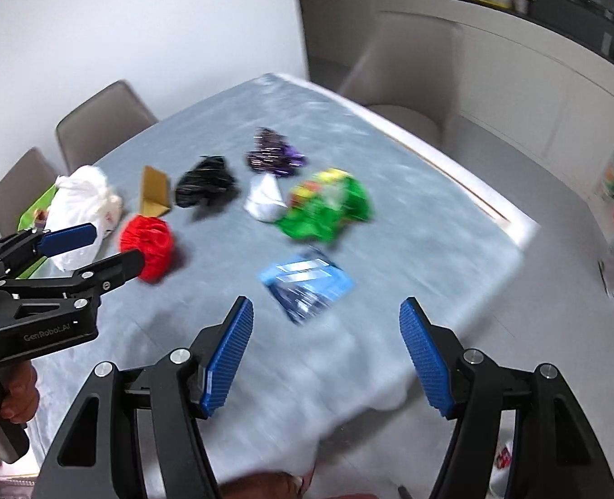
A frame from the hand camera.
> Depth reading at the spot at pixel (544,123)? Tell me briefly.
Roughly 114.2 cm.
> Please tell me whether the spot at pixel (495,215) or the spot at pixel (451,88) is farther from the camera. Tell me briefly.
The spot at pixel (451,88), by depth.
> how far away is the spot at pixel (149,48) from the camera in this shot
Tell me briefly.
Its depth is about 79.6 cm.
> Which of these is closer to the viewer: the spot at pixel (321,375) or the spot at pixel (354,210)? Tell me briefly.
The spot at pixel (321,375) is closer.
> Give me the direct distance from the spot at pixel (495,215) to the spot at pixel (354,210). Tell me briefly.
It's about 20.9 cm.
